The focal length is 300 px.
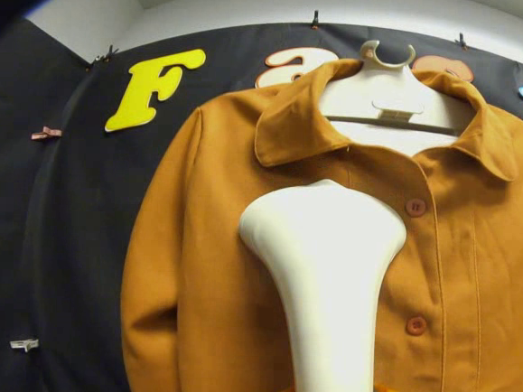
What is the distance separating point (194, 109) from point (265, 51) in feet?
0.903

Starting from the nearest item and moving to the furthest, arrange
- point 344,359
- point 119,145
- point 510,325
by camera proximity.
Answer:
point 344,359
point 510,325
point 119,145

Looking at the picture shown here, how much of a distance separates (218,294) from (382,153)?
160 mm

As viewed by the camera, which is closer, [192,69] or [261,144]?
[261,144]

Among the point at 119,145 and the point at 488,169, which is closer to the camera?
the point at 488,169

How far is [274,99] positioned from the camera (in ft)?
0.840

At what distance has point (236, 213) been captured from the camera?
0.710ft

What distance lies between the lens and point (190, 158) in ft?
0.827

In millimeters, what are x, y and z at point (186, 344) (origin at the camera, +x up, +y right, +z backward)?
(-117, -61, -185)

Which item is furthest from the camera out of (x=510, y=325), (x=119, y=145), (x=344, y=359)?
(x=119, y=145)

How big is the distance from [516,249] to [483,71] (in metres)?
0.848

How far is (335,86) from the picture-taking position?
271 millimetres

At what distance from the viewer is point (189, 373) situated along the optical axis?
0.578 feet

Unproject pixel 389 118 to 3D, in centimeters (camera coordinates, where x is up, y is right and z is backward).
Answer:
(8.5, 10.6, -23.8)

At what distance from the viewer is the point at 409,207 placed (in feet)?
0.620

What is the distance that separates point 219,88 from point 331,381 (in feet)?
2.562

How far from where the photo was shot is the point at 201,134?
0.261 m

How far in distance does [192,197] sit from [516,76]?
1075 millimetres

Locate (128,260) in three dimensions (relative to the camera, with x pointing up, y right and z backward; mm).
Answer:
(-53, -113, -223)

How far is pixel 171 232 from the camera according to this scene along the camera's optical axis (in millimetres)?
230

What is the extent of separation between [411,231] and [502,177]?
99 mm

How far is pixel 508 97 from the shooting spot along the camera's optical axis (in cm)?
61.2

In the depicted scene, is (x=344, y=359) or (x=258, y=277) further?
(x=258, y=277)
